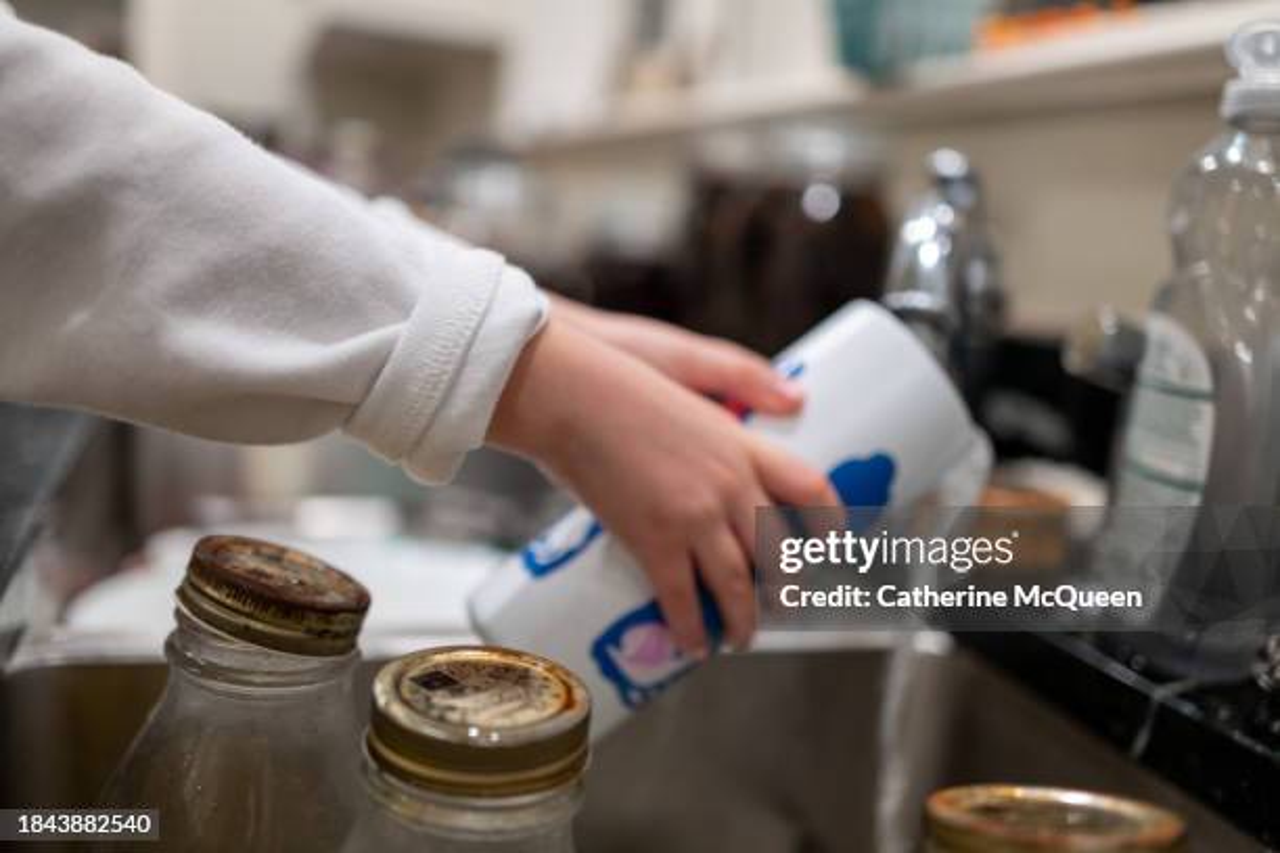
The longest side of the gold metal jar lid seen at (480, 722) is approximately 6 cm.
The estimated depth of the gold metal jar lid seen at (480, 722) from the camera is 51 cm.
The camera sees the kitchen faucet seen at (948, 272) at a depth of 82 cm.
